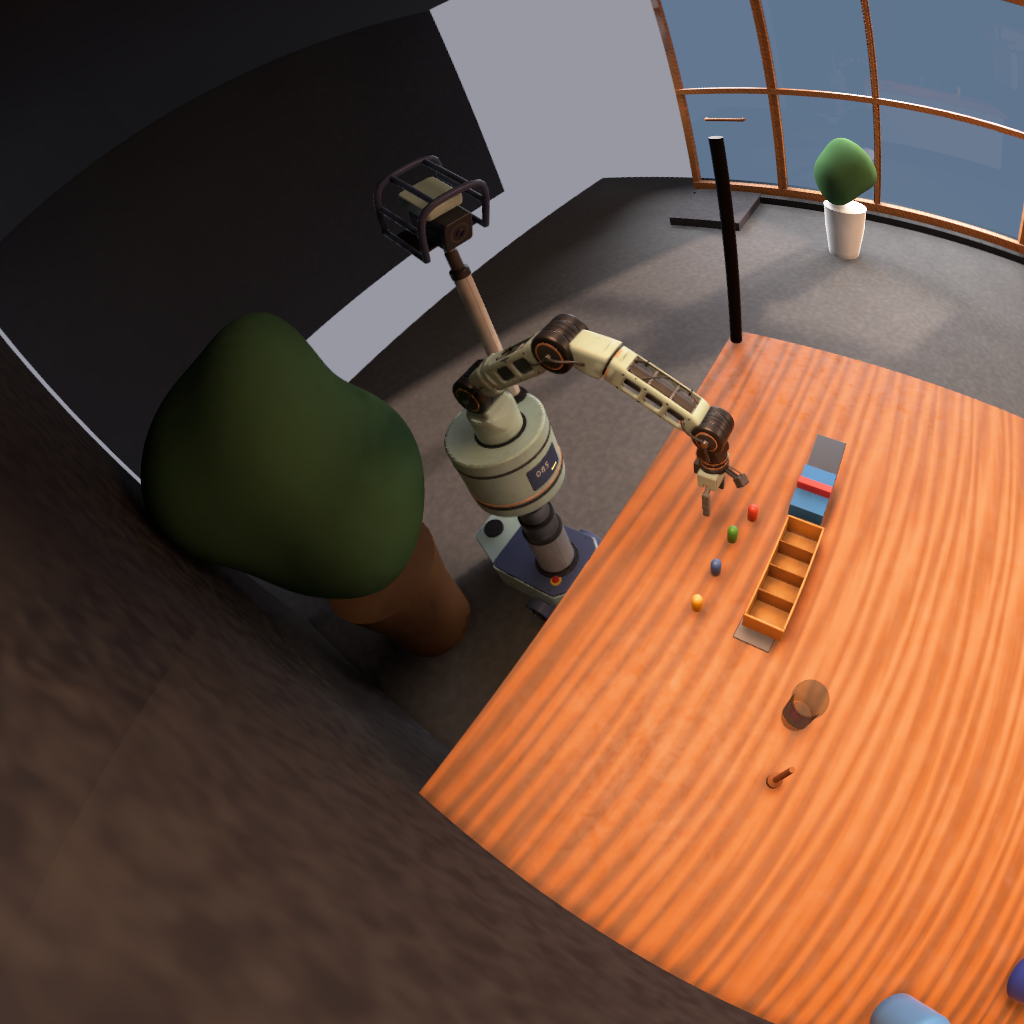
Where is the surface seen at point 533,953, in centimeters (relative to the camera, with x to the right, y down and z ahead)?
(2.9, 59.6, 48.2)

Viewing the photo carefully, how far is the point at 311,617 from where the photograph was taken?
272.6 centimetres

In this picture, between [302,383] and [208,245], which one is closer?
[302,383]

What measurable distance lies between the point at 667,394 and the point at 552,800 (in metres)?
0.864

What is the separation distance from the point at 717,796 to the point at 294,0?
16.011 feet

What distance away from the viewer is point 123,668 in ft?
1.489

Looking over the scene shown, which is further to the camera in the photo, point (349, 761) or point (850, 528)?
point (850, 528)

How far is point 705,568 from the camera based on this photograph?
1.104 metres

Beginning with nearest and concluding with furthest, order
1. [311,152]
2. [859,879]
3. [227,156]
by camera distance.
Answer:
[859,879], [227,156], [311,152]

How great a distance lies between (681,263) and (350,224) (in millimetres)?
3982

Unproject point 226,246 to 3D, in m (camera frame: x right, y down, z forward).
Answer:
(-3.059, -2.845, 4.173)

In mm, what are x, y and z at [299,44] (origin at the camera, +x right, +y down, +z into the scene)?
(-2304, -5068, 3304)

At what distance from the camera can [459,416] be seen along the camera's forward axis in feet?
5.362

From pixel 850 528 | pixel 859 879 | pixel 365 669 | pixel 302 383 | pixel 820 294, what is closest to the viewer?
pixel 859 879

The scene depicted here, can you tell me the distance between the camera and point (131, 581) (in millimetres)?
734

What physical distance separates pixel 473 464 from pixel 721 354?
0.912m

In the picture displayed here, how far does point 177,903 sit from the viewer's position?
0.209 metres

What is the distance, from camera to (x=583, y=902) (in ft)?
2.455

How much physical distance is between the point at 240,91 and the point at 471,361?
4.256 meters

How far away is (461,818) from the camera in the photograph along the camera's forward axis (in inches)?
36.55

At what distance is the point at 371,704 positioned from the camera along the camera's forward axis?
67.25 inches

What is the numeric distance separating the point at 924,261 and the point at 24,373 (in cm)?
591.0

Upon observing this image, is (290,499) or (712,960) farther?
(290,499)
